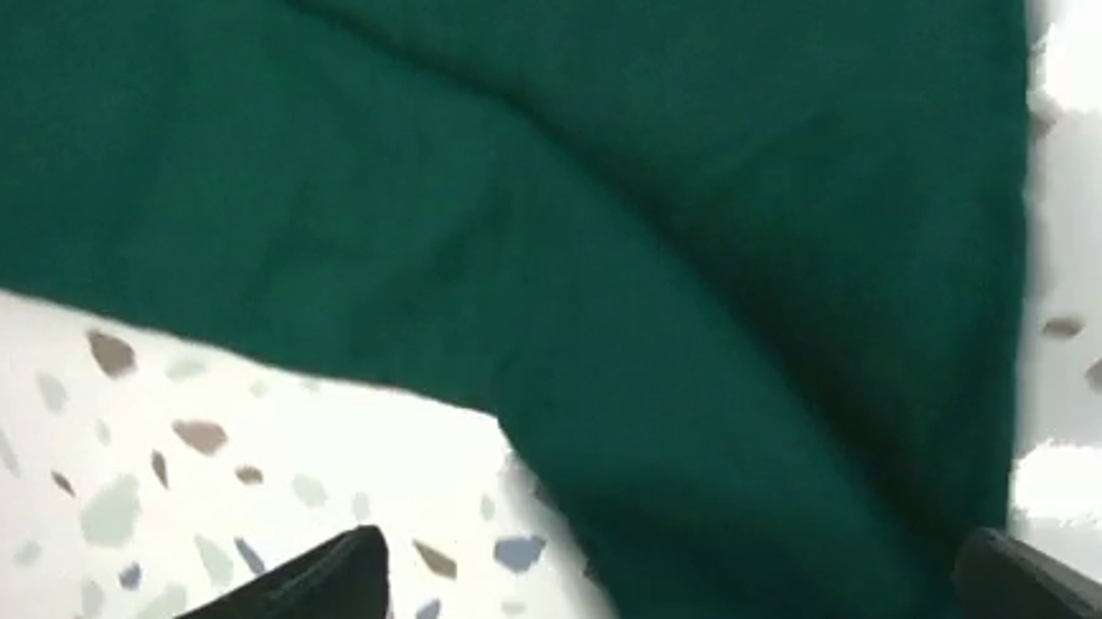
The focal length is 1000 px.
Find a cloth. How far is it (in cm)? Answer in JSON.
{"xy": [600, 128], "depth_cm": 30.1}
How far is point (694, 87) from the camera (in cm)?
29.3
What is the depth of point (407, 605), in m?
0.352
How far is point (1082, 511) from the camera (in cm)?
30.1
